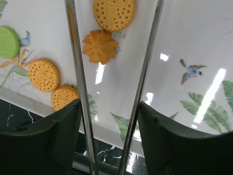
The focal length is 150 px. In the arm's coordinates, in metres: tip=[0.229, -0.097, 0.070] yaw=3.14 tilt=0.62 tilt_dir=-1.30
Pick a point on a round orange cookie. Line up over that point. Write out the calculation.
Round orange cookie: at (114, 9)
Spot straight below the gripper: (117, 87)
Offset right in the image ≈ -0.004 m
Offset up in the image ≈ 0.093 m
Image right, in the arm's axes = (cos(yaw), sin(yaw)) = (cos(3.14), sin(3.14)) = (-1.000, 0.002)
Image up, in the arm's axes = (-sin(yaw), cos(yaw)) = (-0.002, -1.000)
Move = offset right · image right + offset up · image up = -0.004 · (-1.000, 0.002) + 0.093 · (-0.002, -1.000) = (0.004, -0.093) m
New position = tip + move = (0.229, -0.097) + (0.004, -0.093) = (0.233, -0.190) m
Length of the move = √(0.004² + (-0.093)²) = 0.093 m
Lined up already (within 0.02 m)? 0.093 ≥ 0.02, so no
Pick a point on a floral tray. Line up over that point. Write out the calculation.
Floral tray: at (188, 32)
Spot straight below the gripper: (117, 87)
Offset right in the image ≈ 0.078 m
Offset up in the image ≈ 0.070 m
Image right, in the arm's axes = (cos(yaw), sin(yaw)) = (cos(3.14), sin(3.14)) = (-1.000, 0.002)
Image up, in the arm's axes = (-sin(yaw), cos(yaw)) = (-0.002, -1.000)
Move = offset right · image right + offset up · image up = 0.078 · (-1.000, 0.002) + 0.070 · (-0.002, -1.000) = (-0.078, -0.070) m
New position = tip + move = (0.229, -0.097) + (-0.078, -0.070) = (0.151, -0.167) m
Length of the move = √((-0.078)² + (-0.070)²) = 0.105 m
Lined up already (within 0.02 m)? 0.105 ≥ 0.02, so no
